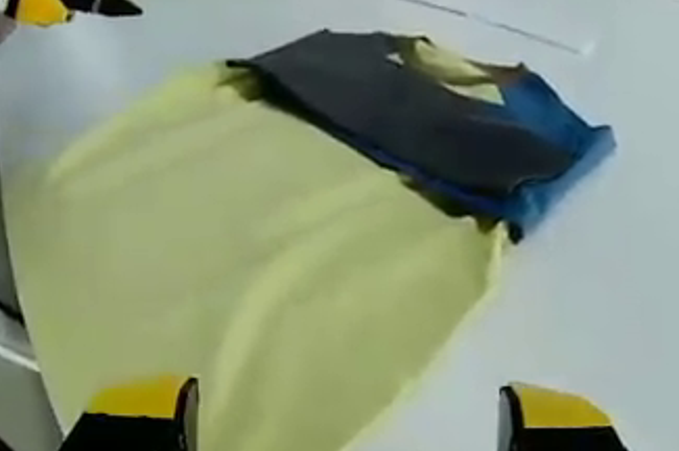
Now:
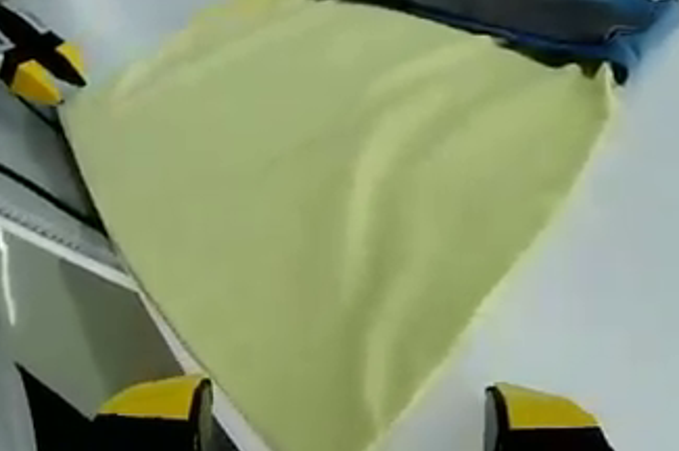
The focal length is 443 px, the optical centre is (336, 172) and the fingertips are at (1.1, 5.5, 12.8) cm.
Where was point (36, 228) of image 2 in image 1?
out of view
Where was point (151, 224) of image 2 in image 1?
[61, 335]
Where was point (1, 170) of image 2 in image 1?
out of view
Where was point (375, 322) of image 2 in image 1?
out of view
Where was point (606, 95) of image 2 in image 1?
[493, 260]
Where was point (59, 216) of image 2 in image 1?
out of view
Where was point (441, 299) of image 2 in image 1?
out of view
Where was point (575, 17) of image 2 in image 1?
[487, 160]
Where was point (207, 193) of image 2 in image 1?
[110, 315]
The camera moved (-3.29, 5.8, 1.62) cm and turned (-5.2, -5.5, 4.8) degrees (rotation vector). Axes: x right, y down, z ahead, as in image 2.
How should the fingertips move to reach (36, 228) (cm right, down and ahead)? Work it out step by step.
Same point in image 1: out of view, so can't triangulate
Depth by eye ≈ 18.5 cm
Right of the camera ≈ -15.1 cm
Down from the camera ≈ 2.8 cm
From the fingertips = (right, down, depth) - fingertips = (-15.1, 2.8, 18.5) - (1.1, 5.5, 12.8) = (-16.2, -2.7, 5.7) cm
If I closed now, would that point be between the fingertips? no
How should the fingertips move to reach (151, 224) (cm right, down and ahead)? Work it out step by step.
Same point in image 1: (61, 335)
Lens distortion: too large to triangulate
Depth by eye ≈ 20.6 cm
Right of the camera ≈ -9.2 cm
Down from the camera ≈ 2.6 cm
From the fingertips = (right, down, depth) - fingertips = (-9.2, 2.6, 20.6) - (1.1, 5.5, 12.8) = (-10.3, -2.9, 7.8) cm
If I closed now, would that point be between the fingertips? no
